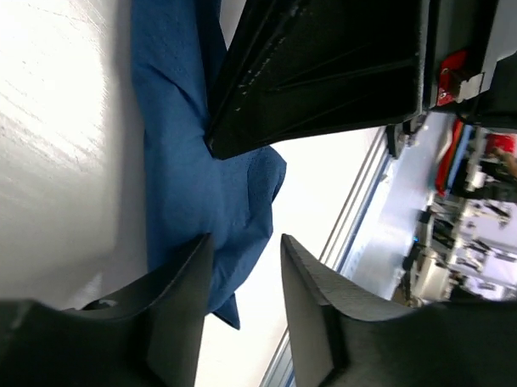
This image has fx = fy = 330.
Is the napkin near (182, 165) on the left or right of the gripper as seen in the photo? Hmm, left.
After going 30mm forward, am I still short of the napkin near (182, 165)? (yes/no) No.
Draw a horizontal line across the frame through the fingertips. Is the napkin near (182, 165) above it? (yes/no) Yes.
